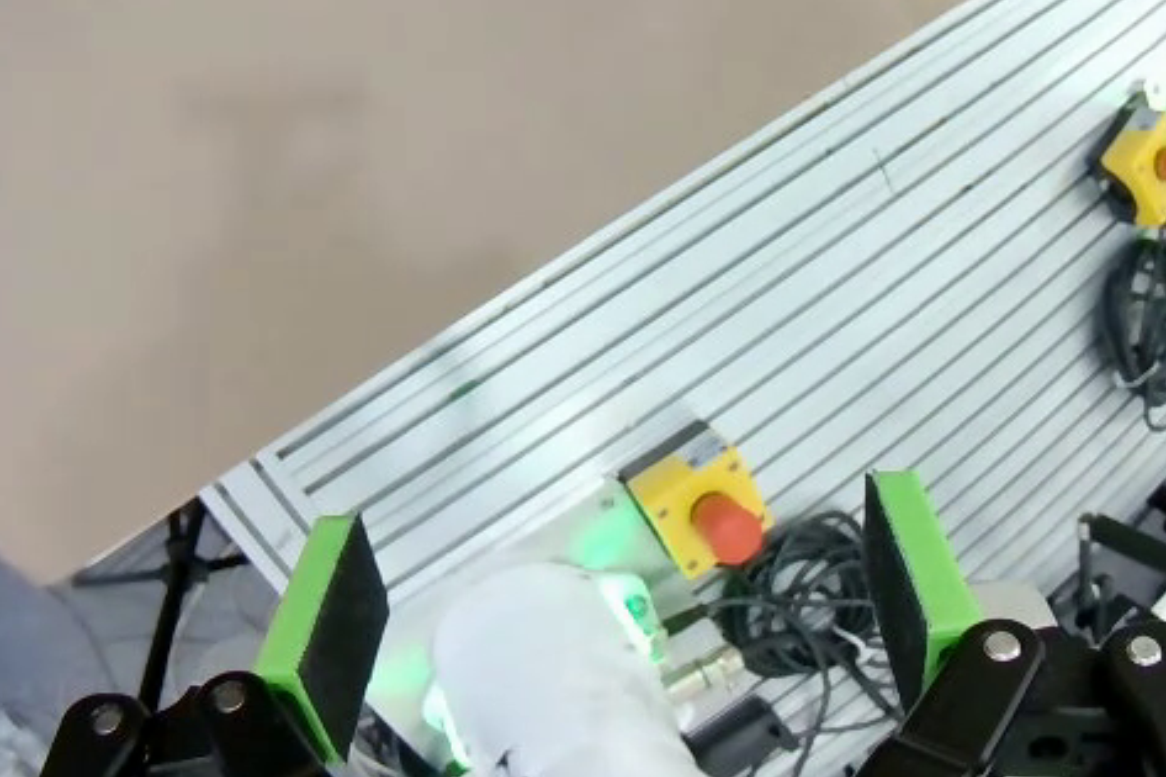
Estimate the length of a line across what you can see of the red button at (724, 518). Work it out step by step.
Physical size ≈ 4.9 cm
Edge pixels: (708, 495), (750, 556)
Size in pixels = √((750 − 708)² + (556 − 495)²) = 74 px
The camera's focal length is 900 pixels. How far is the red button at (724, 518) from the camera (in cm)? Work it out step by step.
Depth = focal length × physical size ÷ size in pixels = 900 × 4.9 ÷ 74 = 59.6 cm
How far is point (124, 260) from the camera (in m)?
0.371
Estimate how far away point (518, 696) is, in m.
0.476
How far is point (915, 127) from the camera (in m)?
0.652
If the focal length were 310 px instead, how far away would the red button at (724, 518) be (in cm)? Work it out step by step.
Depth = focal length × physical size ÷ size in pixels = 310 × 4.9 ÷ 74 = 20.5 cm
